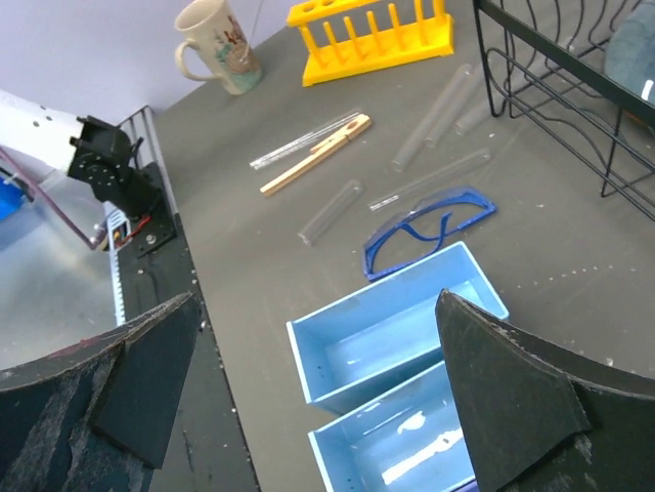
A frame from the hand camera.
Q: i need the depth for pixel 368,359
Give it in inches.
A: 15.1 in.
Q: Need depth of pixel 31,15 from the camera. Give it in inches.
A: 26.3 in.
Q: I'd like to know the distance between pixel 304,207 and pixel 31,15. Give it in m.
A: 0.594 m.
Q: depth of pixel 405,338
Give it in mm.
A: 381 mm.
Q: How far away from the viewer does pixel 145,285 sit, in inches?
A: 21.9 in.
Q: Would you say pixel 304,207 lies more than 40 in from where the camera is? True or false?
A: False.
